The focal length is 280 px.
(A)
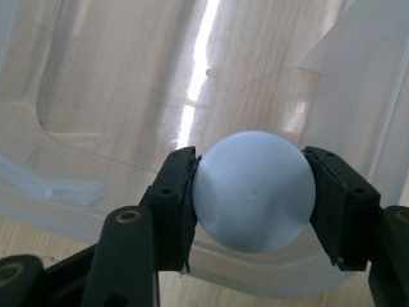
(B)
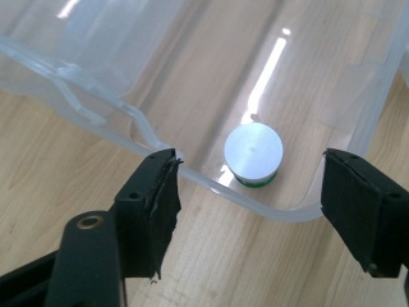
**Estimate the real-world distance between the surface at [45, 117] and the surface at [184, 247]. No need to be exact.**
roughly 0.20 metres

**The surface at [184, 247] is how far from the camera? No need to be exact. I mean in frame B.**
The camera is 0.23 metres from the surface at [184, 247].

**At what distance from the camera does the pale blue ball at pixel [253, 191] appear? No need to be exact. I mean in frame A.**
Close to 0.08 metres.

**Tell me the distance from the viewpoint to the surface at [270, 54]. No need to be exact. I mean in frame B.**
That's 0.26 metres.

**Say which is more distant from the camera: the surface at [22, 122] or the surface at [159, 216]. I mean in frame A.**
The surface at [22, 122] is deeper.

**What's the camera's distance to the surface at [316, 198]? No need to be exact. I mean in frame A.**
Roughly 0.08 metres.

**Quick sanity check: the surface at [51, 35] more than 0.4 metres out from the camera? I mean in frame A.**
No.

